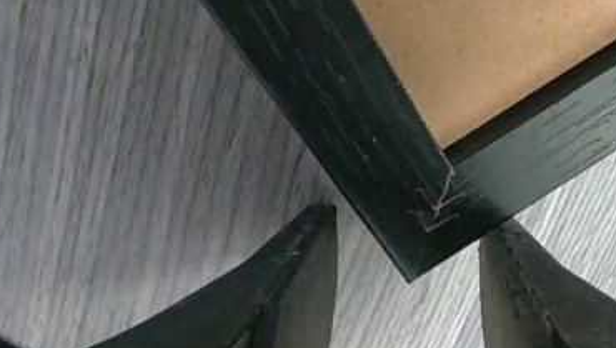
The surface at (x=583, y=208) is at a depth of 16.8cm.
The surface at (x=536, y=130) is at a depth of 12.5cm.
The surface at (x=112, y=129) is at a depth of 13.3cm.
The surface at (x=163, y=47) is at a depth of 12.7cm.
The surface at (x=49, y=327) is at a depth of 15.2cm.
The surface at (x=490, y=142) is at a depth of 12.6cm.
